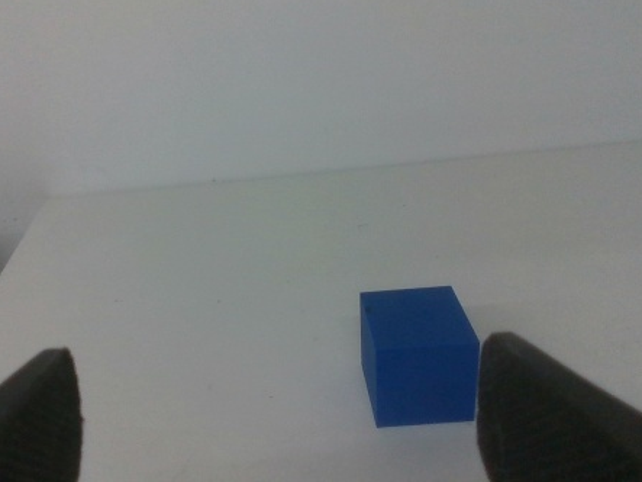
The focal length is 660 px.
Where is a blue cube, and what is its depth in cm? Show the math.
Pixel: (419, 343)
Endpoints: (416, 289), (425, 423)
Span in the image = √((425 − 416)² + (423 − 289)²) = 134 px
Real span ≈ 7.0 cm
Distance = focal length × real span ÷ span in the image = 660 × 7.0 ÷ 134 = 34.5 cm
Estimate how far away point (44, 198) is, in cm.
65.9
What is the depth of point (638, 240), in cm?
48.8
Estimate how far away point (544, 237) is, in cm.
50.7
